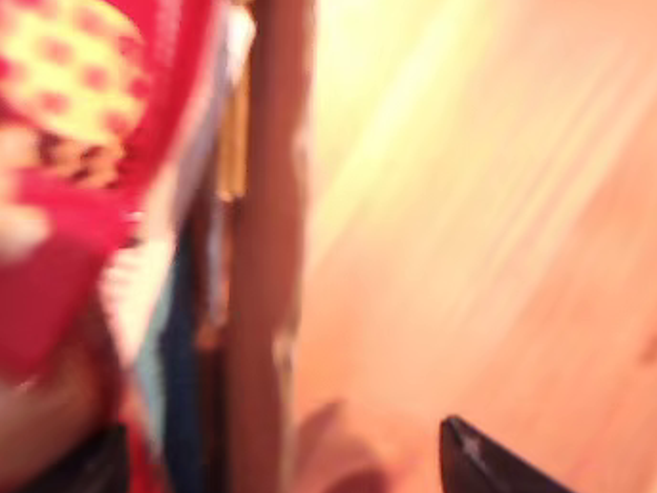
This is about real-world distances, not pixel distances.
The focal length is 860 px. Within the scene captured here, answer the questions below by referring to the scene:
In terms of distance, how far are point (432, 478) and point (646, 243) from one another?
0.215 feet

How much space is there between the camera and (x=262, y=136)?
16.1 cm

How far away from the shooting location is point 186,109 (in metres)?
0.11

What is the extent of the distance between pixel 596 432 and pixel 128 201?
0.12m

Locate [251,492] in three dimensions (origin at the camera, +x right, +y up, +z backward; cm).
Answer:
(-1.5, -4.7, -16.5)

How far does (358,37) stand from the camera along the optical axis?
16.5 cm

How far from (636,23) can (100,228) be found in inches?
4.83

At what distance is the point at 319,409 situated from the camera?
173mm

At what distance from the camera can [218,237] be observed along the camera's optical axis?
6.33 inches

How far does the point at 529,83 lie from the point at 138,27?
95 millimetres

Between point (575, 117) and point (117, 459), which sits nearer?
point (117, 459)

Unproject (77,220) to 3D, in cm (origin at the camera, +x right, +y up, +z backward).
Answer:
(-3.0, 0.3, -10.2)

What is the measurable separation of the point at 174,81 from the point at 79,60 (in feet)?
0.04

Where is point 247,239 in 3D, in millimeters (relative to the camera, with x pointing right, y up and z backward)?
(-15, 1, -163)

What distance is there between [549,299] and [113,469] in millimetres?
101

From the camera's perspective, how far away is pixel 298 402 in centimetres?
17.2

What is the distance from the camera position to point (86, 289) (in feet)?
0.34

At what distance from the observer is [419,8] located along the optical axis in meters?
0.17

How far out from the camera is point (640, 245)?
0.18 meters

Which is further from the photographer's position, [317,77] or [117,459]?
[317,77]

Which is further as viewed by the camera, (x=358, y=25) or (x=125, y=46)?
(x=358, y=25)
